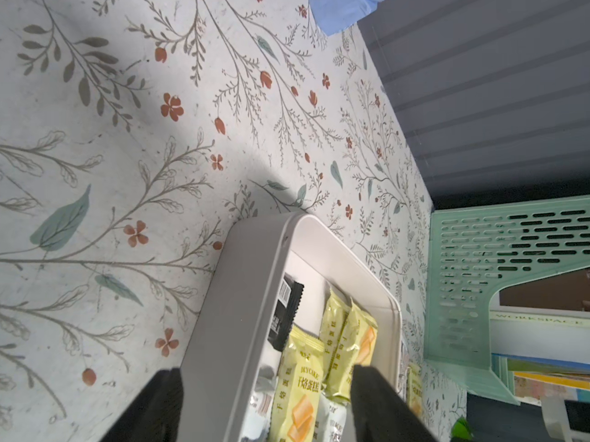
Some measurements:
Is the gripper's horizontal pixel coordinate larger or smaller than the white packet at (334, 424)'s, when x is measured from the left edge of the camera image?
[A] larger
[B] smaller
B
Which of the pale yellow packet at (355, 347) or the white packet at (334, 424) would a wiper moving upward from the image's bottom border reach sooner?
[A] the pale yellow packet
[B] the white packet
B
